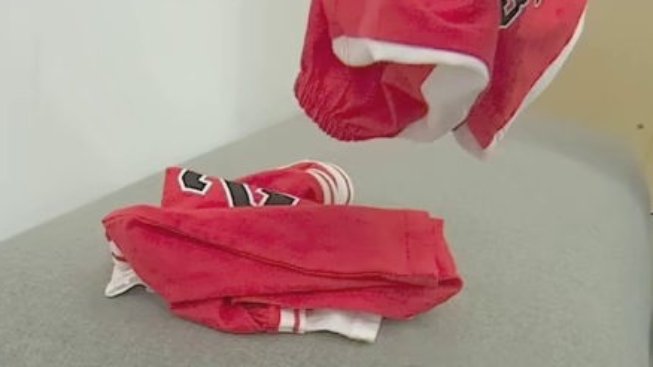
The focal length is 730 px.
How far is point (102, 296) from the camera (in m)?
0.510
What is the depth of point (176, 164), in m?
0.926
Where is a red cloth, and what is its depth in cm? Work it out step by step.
Pixel: (257, 264)
Endpoints: (110, 239), (452, 258)
Size in pixels = √((452 - 110)² + (258 - 239)²) = 343 px
Real size ≈ 22.7 cm
Distance from the camera = focal length · real size / size in pixels = 730 · 22.7 / 343 = 48.3 cm
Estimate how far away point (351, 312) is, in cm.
46.3
